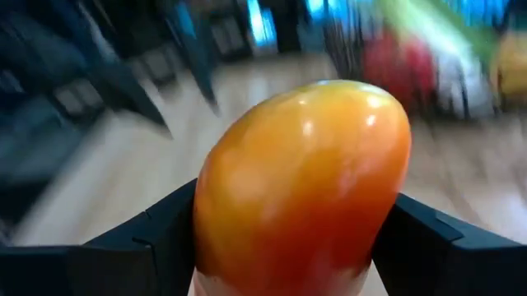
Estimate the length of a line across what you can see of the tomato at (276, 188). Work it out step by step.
Actual size ≈ 5.6 cm
Endpoints: (197, 188), (399, 188)
Apparent size = 399 - 197 = 202 px
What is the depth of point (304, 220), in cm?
6.5
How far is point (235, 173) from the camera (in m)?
0.069
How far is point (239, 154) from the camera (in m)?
0.070
